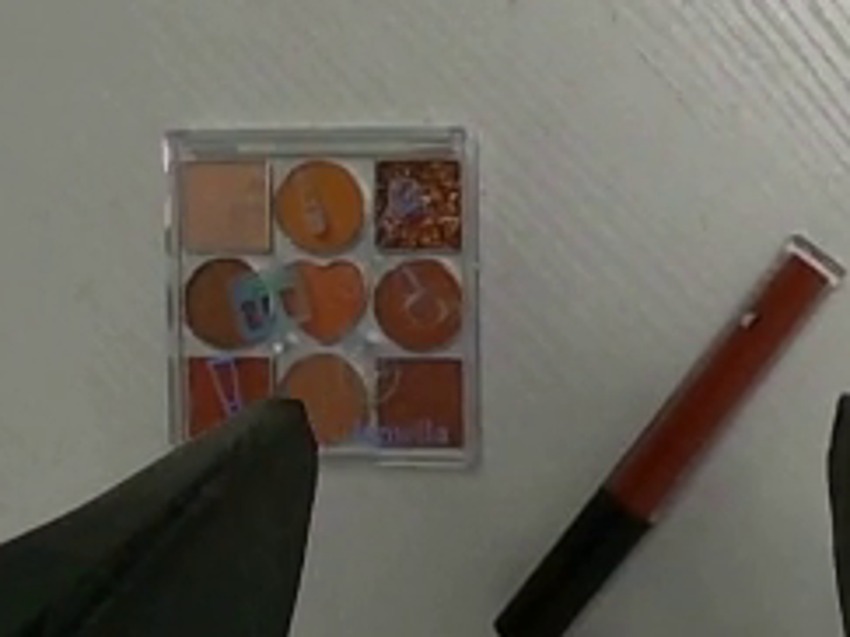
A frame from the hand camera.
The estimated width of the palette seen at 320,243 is 6.7 centimetres.
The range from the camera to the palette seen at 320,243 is 29.1 centimetres.
